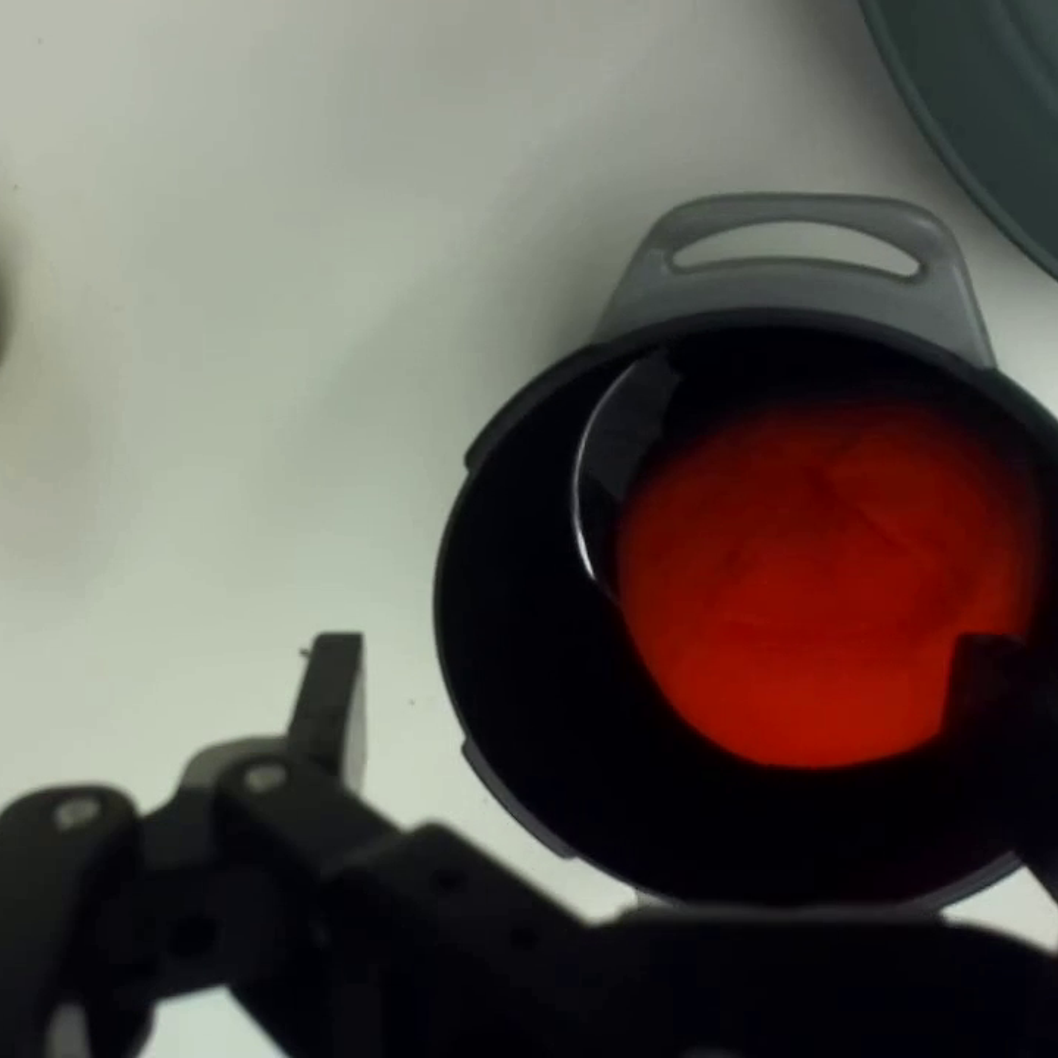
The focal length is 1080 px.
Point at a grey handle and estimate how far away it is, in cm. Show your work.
Pixel: (917, 303)
Endpoints: (632, 261), (970, 285)
Apparent span = √((970 − 632)² + (285 − 261)²) = 339 px
True span ≈ 5.0 cm
Distance = focal length × true span / apparent span = 1080 × 5.0 / 339 = 15.9 cm
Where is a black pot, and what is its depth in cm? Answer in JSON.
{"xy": [709, 828], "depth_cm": 21.3}
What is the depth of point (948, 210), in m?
0.22
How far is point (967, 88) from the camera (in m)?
0.19
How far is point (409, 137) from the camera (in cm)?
24.7
